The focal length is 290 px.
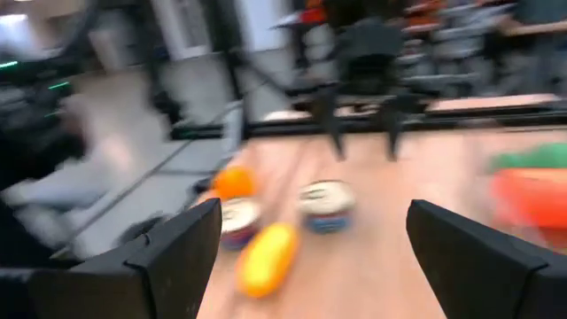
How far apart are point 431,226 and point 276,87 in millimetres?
690

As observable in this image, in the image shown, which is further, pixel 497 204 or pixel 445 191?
pixel 445 191

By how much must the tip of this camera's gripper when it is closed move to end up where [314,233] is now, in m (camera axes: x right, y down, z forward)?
(0.037, 0.094, 0.345)

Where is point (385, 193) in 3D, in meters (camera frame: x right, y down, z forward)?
(0.179, 0.056, 0.509)

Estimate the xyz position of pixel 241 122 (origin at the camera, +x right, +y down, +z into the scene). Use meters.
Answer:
(-0.112, -0.102, 0.743)

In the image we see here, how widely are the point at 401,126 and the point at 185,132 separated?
0.702 m

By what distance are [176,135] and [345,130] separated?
0.508 meters

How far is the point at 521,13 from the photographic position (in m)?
1.769

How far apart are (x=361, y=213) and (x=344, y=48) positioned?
10.57 inches

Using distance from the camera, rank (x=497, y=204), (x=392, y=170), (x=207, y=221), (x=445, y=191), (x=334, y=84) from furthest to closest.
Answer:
(x=392, y=170) > (x=445, y=191) > (x=497, y=204) > (x=334, y=84) > (x=207, y=221)

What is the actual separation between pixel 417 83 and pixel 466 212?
0.228 m

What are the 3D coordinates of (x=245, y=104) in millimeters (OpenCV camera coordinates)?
(-102, -151, 751)

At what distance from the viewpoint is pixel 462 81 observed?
6.745 ft

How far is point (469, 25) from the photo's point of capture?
1.940 m

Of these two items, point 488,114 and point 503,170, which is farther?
point 488,114

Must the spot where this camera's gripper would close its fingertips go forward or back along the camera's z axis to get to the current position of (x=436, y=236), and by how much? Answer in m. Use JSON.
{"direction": "back", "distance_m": 0.023}

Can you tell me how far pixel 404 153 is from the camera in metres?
0.614

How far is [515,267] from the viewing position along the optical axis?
6.1cm

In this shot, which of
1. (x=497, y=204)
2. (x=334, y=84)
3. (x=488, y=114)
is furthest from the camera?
(x=488, y=114)

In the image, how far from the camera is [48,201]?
911 mm

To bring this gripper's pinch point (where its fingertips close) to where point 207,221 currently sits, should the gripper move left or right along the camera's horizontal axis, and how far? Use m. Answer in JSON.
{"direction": "left", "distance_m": 0.035}

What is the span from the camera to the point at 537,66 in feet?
6.497

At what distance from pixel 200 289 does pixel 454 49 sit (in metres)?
2.447

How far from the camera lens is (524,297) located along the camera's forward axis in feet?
0.194

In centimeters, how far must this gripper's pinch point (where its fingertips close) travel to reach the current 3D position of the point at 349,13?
28.8

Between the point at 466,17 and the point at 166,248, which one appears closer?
the point at 166,248

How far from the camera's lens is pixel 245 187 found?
506mm
